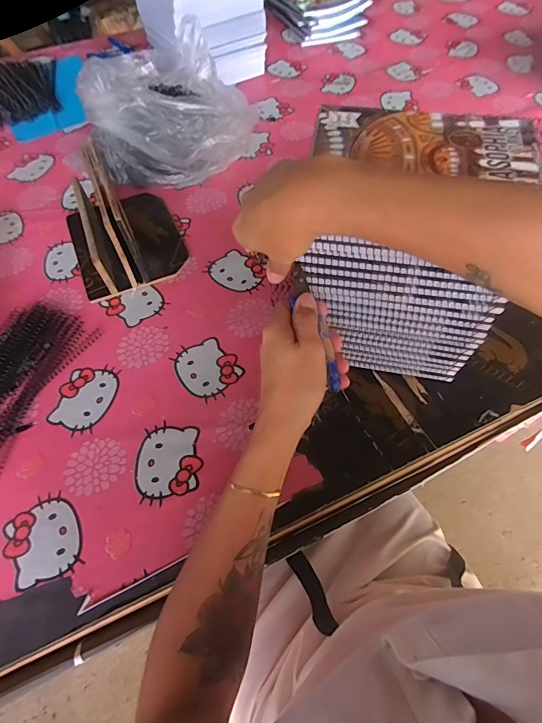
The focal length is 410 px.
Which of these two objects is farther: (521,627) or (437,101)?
(437,101)

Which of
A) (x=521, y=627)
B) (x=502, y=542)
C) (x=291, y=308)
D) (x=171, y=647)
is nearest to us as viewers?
(x=521, y=627)

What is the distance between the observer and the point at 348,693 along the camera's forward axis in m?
0.23

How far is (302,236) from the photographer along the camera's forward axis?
0.28 metres

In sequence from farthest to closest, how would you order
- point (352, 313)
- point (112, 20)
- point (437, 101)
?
point (112, 20) → point (437, 101) → point (352, 313)

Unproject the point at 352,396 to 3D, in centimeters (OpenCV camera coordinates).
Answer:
(9.9, 4.3, 49.8)

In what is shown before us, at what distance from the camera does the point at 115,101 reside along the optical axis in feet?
2.15

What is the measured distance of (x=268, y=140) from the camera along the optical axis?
0.79 m

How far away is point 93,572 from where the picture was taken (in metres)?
0.41

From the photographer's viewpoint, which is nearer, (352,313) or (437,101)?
(352,313)

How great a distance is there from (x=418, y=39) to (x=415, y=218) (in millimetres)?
1044

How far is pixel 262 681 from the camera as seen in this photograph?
468mm

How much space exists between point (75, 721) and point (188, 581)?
115.0 cm

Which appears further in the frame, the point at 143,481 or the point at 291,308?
the point at 143,481

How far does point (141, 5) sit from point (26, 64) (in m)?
0.35

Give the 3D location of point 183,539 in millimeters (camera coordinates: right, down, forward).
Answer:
(-88, 182, 420)

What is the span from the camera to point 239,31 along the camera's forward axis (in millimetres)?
833

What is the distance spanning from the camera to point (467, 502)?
4.204 ft

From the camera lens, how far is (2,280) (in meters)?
0.63

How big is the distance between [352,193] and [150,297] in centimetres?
40.5

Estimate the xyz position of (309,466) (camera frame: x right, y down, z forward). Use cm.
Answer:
(4.3, 11.7, 45.4)

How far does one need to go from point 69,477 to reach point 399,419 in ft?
1.25

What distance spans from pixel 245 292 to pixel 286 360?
278 mm
